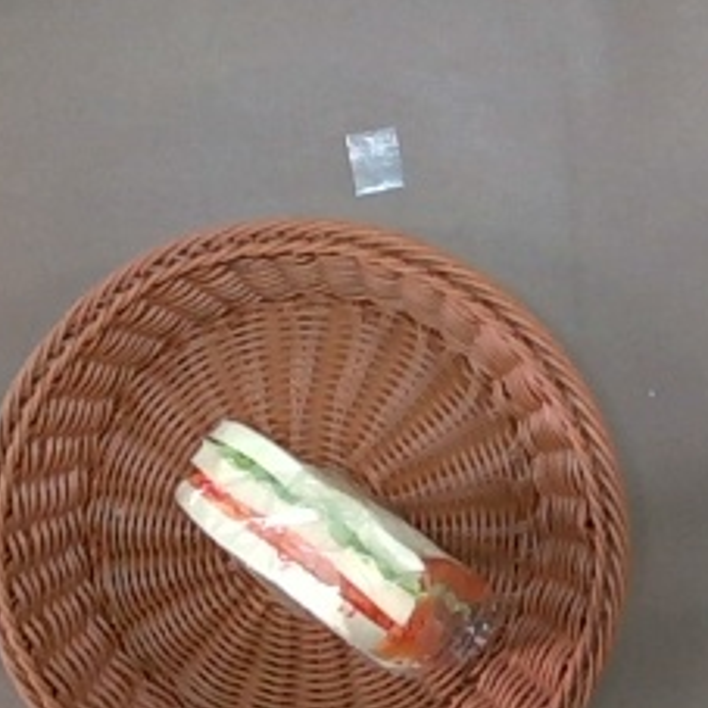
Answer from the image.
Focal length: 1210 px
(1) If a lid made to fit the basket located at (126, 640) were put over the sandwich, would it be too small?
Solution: no
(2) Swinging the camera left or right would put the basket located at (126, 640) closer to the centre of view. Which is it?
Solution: left
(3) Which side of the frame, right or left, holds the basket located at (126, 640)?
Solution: left
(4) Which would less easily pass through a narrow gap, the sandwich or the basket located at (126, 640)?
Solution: the basket
